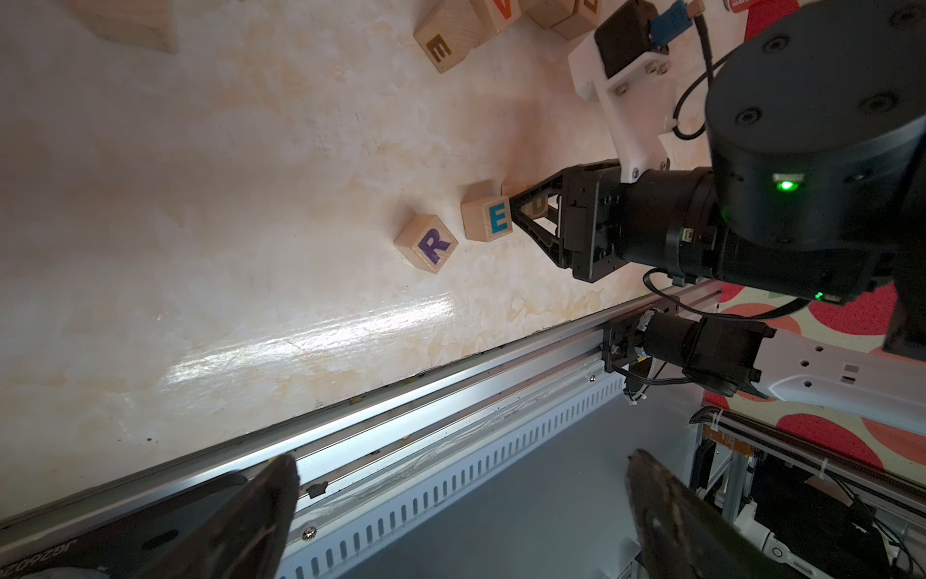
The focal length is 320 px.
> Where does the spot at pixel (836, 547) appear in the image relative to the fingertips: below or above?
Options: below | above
below
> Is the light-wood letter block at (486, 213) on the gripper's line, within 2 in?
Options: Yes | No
Yes
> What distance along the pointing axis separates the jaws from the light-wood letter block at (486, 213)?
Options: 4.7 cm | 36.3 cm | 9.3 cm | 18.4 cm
18.4 cm
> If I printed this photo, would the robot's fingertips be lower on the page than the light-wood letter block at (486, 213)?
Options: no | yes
yes
